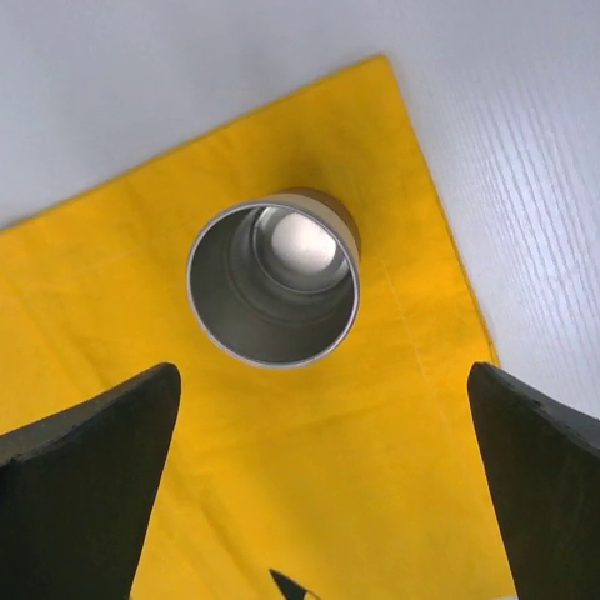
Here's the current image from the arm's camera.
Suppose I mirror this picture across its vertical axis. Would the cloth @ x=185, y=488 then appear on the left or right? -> Right
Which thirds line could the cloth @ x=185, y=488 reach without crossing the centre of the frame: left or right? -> Left
